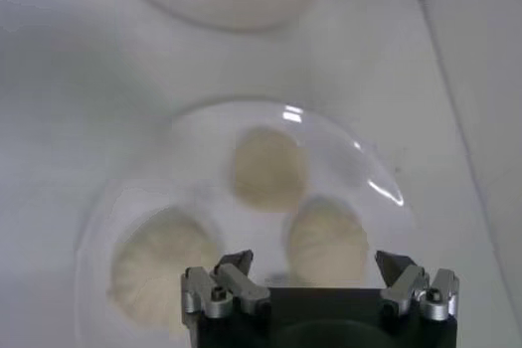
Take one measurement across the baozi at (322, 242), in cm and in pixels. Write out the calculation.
True size ≈ 8.7 cm
Edge pixels: (286, 242), (368, 242)
Size in pixels = 368 - 286 = 82 px
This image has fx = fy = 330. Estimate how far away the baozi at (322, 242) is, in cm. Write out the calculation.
Distance from the camera = focal length · true size / size in pixels = 330 · 8.7 / 82 = 35.0 cm
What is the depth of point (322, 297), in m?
0.16
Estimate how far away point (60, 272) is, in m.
0.26
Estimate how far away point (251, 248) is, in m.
0.30
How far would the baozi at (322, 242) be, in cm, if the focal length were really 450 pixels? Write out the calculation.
Distance from the camera = focal length · true size / size in pixels = 450 · 8.7 / 82 = 47.7 cm
